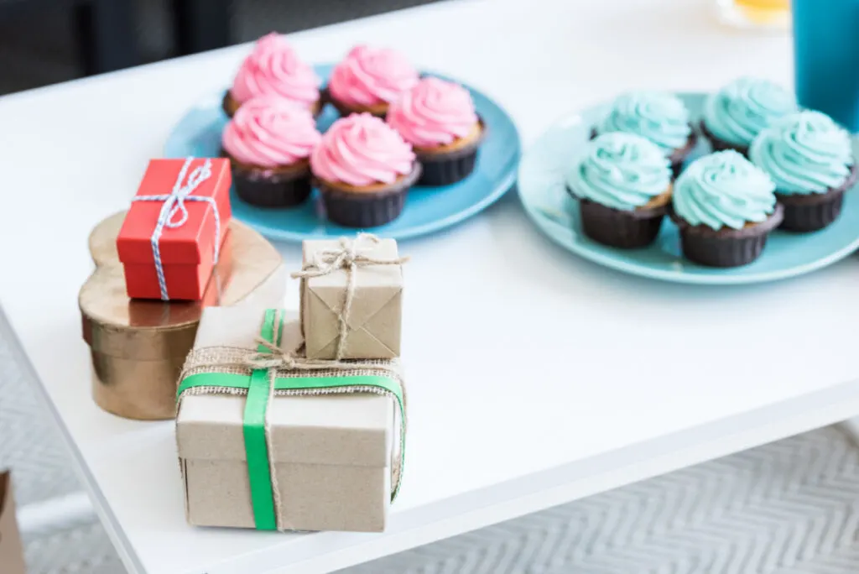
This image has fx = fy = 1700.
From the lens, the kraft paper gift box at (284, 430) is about 94.6 centimetres away.
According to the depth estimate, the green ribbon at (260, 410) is 95.0 centimetres from the camera.
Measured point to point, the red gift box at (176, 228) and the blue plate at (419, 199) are 29.6 centimetres apart.
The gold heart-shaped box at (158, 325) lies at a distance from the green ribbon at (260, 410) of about 12.6 centimetres.
